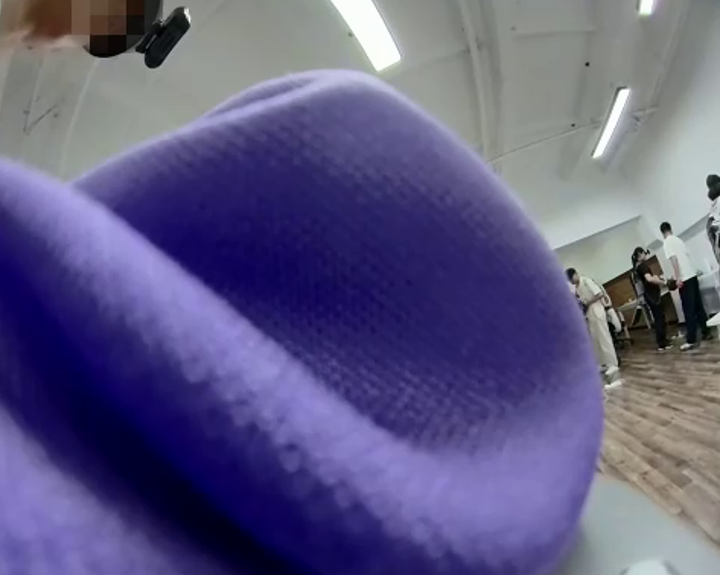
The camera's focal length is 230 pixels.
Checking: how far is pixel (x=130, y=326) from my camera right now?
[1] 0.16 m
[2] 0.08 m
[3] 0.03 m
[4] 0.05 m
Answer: 2
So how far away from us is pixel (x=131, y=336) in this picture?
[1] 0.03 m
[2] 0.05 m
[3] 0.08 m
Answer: 3
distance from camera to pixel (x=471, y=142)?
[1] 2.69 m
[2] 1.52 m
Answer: 1
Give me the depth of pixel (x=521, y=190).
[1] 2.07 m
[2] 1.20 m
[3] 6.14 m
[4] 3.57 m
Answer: 4
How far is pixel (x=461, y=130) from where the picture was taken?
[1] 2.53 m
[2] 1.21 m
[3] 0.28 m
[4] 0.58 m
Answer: 1
